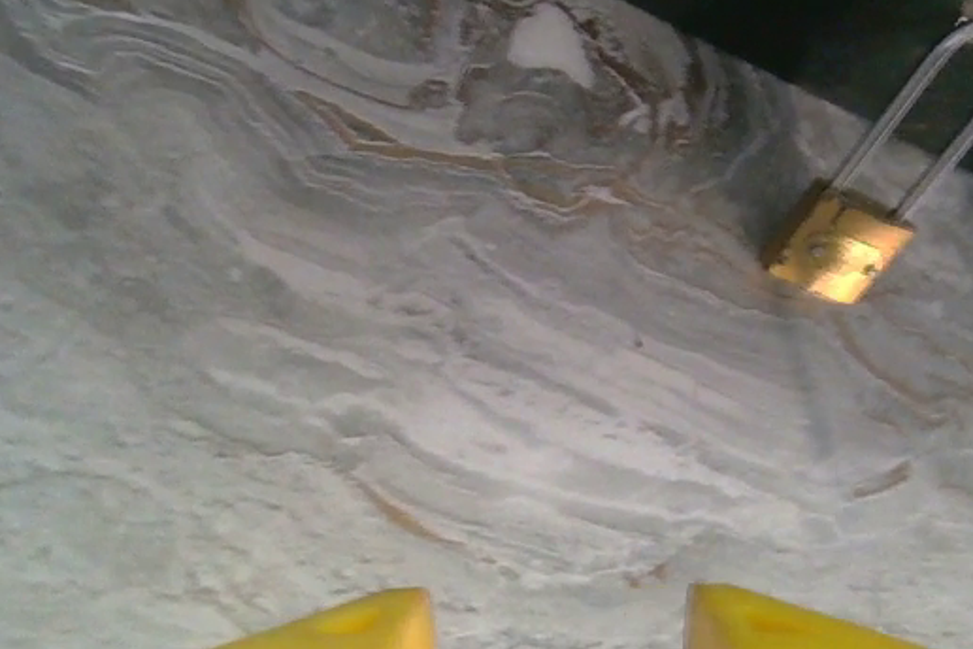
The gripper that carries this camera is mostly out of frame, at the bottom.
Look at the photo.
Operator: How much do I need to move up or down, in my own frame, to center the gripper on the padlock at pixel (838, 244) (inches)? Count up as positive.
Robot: +0.6
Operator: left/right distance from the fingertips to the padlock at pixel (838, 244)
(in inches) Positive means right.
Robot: +2.7
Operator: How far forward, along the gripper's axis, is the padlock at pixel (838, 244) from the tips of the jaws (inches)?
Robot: 4.2
